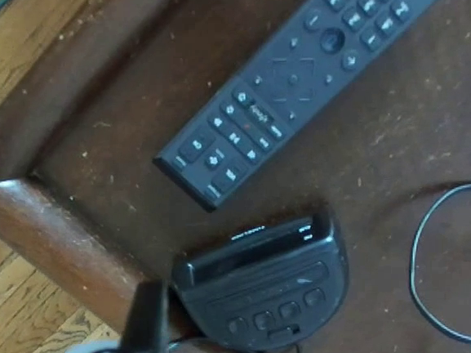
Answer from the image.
the black appliance aperture needed - 9.2 cm
